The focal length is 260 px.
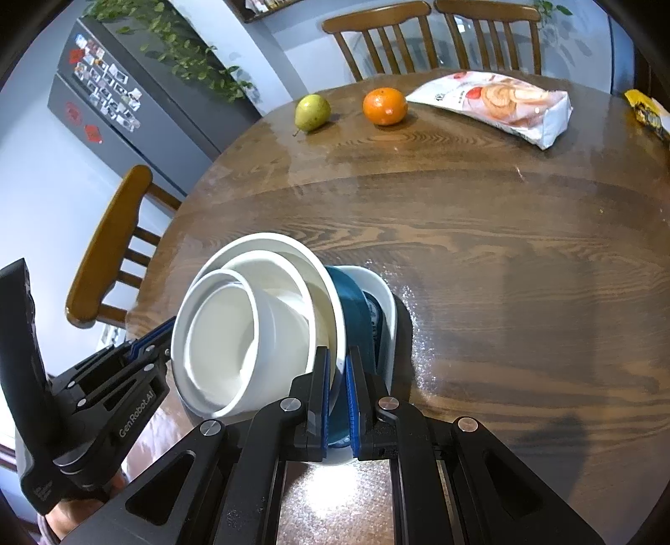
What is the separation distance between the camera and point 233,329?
0.168 meters

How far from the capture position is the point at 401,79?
36.0cm

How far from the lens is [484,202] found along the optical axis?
0.650 feet

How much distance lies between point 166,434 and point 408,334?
30.0 cm

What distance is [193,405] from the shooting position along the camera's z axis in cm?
12.7

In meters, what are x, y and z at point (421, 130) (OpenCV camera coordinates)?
(0.113, -0.199, 0.271)

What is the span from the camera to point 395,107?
26.5 cm

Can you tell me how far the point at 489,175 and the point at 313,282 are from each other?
0.693 feet

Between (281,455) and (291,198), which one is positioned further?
(291,198)

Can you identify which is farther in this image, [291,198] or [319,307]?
[291,198]

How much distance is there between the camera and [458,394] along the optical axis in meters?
0.149

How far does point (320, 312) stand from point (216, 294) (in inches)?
2.90

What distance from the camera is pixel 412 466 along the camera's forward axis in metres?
0.053

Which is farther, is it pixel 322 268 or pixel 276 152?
pixel 276 152

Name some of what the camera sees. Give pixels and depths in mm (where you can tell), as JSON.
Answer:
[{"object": "white dish", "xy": [387, 305], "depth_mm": 173}, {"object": "teal plate", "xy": [349, 302], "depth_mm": 142}, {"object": "nested bowls", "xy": [251, 331]}]

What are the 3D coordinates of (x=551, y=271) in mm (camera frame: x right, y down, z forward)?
(172, -13, 149)

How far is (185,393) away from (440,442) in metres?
0.144

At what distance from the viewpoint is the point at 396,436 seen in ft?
0.216
